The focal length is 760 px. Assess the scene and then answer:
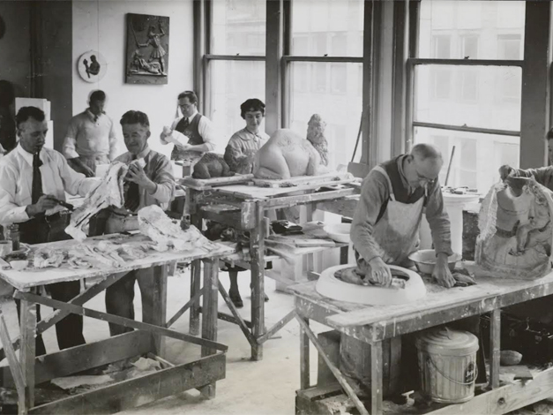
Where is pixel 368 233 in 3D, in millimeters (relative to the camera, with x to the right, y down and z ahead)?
(642, 182, 5319)

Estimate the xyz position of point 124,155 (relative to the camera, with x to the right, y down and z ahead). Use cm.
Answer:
(-134, -46, 677)

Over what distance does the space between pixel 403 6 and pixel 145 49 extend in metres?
4.98

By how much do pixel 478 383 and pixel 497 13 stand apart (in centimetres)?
366

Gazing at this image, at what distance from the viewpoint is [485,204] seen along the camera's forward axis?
586 centimetres

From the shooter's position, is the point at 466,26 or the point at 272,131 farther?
the point at 272,131

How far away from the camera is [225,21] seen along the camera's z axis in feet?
38.3

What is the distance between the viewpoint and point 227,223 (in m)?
7.11

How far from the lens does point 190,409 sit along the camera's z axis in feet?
19.1

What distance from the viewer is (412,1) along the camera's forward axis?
26.5ft

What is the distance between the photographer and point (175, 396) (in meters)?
6.05

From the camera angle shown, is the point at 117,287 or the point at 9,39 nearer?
the point at 117,287

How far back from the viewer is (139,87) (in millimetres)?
11813

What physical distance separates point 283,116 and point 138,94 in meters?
2.79

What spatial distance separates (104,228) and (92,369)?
4.03ft

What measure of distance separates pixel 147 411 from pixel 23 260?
147cm

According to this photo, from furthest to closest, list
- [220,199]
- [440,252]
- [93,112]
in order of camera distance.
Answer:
[93,112] → [220,199] → [440,252]

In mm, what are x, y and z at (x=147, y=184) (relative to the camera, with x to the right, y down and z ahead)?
(-1089, -198, 6462)

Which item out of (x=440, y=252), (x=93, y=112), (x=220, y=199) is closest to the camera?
(x=440, y=252)

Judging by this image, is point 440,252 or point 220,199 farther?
point 220,199

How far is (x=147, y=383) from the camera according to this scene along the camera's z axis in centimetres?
567

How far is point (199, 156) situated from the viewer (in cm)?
1023

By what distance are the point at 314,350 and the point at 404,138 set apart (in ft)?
8.84
